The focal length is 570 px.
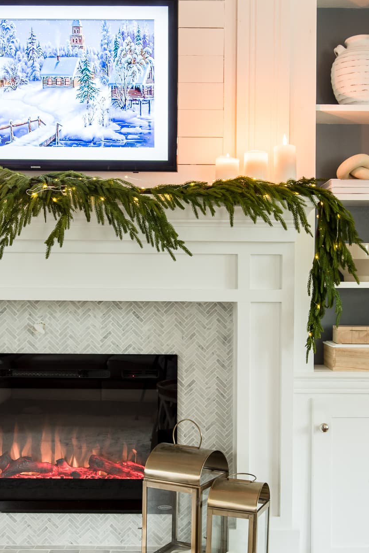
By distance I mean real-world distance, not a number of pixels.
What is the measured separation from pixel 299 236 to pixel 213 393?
2.34 feet

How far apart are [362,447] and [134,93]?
1.67 m

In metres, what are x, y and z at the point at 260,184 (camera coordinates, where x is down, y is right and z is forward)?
(-0.32, 0.26, 2.00)

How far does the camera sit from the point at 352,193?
2.29 metres

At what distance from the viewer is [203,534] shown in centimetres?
221

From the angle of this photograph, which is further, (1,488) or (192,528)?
(1,488)

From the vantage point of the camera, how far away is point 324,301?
7.00 feet

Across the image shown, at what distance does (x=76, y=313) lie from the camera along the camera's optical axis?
90.5 inches

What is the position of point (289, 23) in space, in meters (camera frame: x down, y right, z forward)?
(-0.98, 0.41, 2.29)

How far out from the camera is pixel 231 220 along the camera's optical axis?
6.52 ft

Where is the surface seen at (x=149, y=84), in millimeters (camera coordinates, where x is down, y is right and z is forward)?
(-748, -137, 2292)

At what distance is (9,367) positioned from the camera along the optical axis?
7.52 feet

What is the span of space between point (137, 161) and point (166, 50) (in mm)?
446

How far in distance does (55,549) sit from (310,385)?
121 centimetres

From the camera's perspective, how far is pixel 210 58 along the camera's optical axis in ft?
7.56

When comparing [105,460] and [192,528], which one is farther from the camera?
[105,460]

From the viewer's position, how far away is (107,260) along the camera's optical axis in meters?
2.10

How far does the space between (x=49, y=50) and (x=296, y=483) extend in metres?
1.96

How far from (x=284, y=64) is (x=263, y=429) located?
4.66 feet

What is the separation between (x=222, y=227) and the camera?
2.07 meters

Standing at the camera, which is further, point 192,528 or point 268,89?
point 268,89
